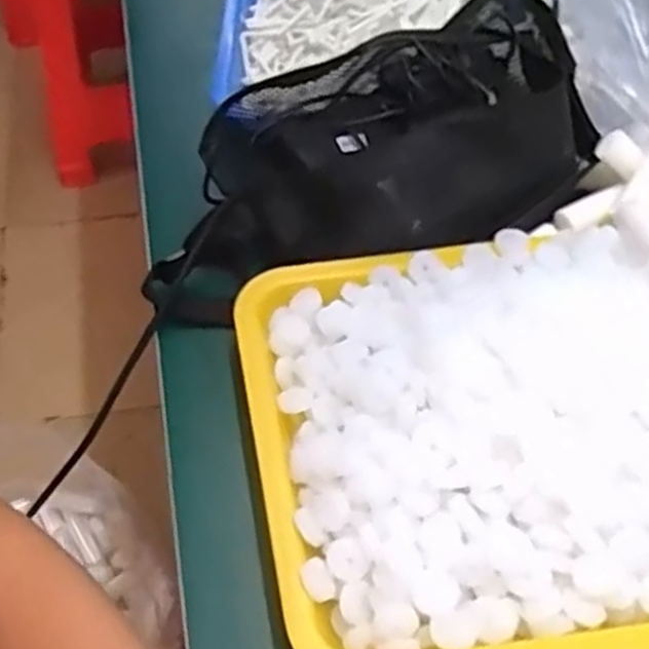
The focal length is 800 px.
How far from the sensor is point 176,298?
523mm

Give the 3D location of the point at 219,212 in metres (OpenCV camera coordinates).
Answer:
(-0.072, -0.074, 0.530)

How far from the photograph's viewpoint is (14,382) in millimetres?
1433

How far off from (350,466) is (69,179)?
1.519 metres

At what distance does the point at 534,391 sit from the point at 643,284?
112 mm

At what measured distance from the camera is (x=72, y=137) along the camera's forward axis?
1750 millimetres

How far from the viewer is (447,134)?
50.5 centimetres

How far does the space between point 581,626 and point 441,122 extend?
295 millimetres

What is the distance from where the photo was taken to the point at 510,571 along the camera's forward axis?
0.385 metres

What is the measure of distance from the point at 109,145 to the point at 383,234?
128.9 centimetres

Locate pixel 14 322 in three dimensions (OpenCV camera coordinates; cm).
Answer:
(-60.4, -0.2, 149.1)

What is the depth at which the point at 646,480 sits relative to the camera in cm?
39.9

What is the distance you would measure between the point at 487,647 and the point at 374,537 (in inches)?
2.75

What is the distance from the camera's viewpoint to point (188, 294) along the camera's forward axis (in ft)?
1.730

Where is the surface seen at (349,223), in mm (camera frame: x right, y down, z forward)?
(14, -62, 513)

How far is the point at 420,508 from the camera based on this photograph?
1.280ft

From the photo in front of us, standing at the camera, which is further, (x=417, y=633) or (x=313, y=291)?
(x=313, y=291)

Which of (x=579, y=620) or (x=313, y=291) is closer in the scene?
(x=579, y=620)

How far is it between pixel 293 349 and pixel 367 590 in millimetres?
157

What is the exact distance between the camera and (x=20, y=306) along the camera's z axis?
1521mm
